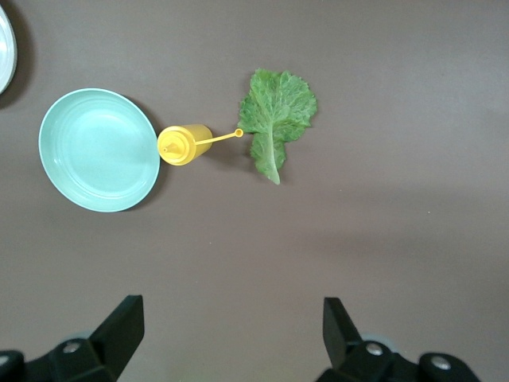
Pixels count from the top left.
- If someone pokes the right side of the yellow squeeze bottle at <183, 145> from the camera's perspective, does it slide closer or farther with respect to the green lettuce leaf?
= farther
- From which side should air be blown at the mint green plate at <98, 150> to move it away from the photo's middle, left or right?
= right
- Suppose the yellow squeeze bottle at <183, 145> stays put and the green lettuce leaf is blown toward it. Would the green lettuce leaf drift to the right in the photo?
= no
